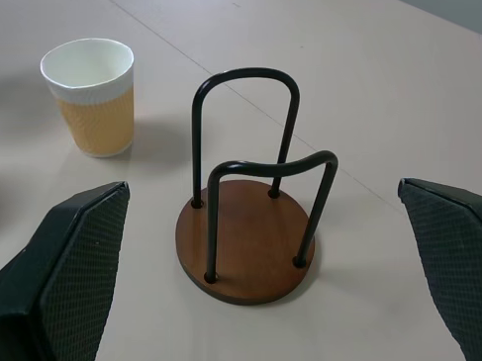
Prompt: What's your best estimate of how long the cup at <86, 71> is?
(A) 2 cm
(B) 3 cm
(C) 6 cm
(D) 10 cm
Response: D

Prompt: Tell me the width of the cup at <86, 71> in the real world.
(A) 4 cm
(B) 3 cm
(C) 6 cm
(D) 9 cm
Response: C

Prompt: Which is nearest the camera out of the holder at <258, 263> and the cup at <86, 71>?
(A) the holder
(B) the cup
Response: A

